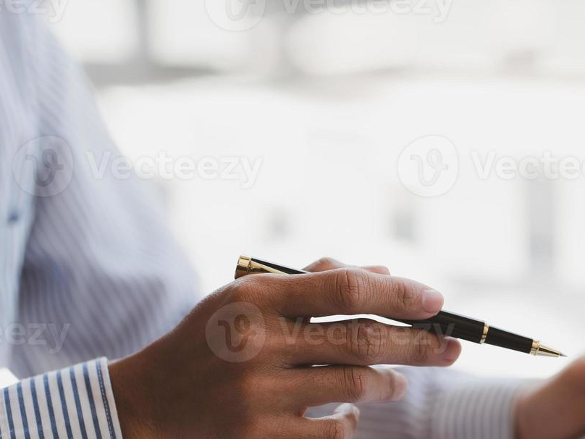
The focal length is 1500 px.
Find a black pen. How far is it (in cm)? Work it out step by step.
Position in the image: (429, 324)
Edges: (237, 260), (563, 356)
Span in pixels = √((563 − 237)² + (356 − 260)²) = 340 px
Actual span ≈ 14.0 cm
Depth = focal length × actual span ÷ span in pixels = 1500 × 14.0 ÷ 340 = 61.8 cm
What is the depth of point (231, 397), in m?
0.59
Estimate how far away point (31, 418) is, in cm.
61.8
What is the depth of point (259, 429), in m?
0.59
